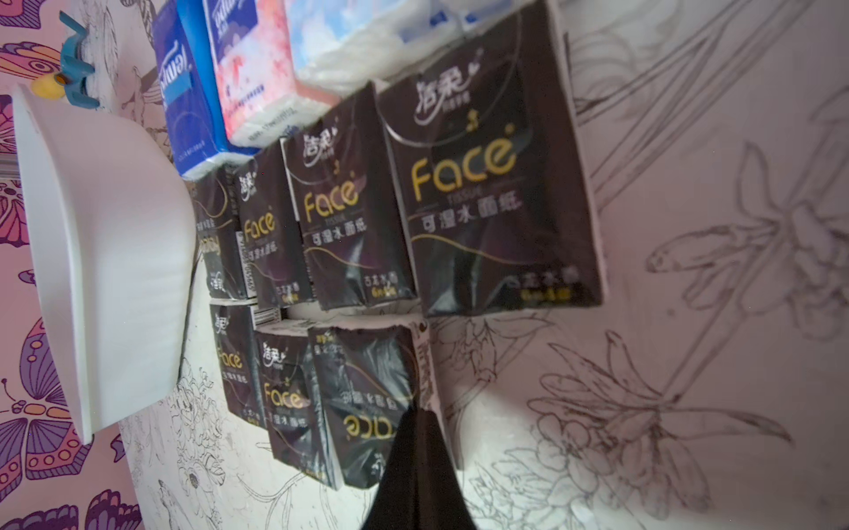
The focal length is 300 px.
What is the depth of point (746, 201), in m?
0.06
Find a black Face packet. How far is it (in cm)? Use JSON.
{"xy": [269, 223], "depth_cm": 12.5}
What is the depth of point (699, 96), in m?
0.07
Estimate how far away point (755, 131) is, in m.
0.06
